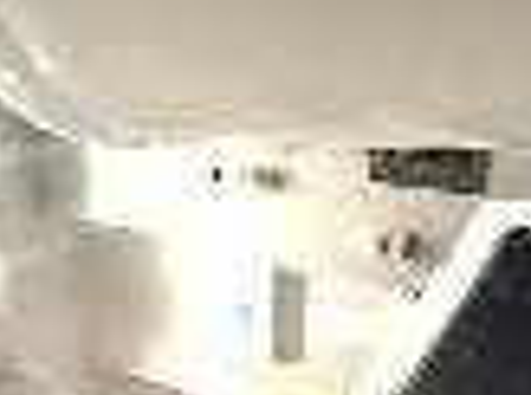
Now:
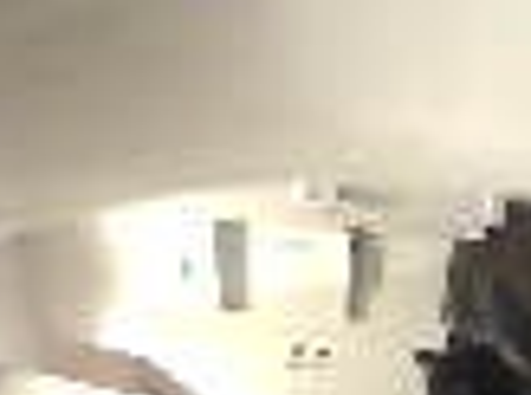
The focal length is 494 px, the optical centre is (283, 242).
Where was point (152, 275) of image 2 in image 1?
[208, 316]
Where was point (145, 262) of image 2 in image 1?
[202, 302]
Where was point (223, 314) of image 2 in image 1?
[275, 364]
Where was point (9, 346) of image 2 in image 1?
[57, 367]
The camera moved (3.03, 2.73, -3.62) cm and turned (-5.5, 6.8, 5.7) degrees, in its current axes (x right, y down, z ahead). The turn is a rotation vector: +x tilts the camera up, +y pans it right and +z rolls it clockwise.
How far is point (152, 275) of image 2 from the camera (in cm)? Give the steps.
In image 1: (208, 316)
Lens distortion: small
Corrected for the turn = (208, 316) rotated by (5.5, -6.8, -5.7) degrees = (153, 279)
Shift in y = 279 - 275 = 4 px, too small to triangulate
Depth by eye ≈ 355.2 cm
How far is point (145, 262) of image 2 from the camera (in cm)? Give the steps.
In image 1: (202, 302)
Lens distortion: small
Corrected for the turn = (202, 302) rotated by (5.5, -6.8, -5.7) degrees = (145, 266)
Shift in y = 266 - 262 = 4 px, too small to triangulate
Depth by eye ≈ 352.4 cm
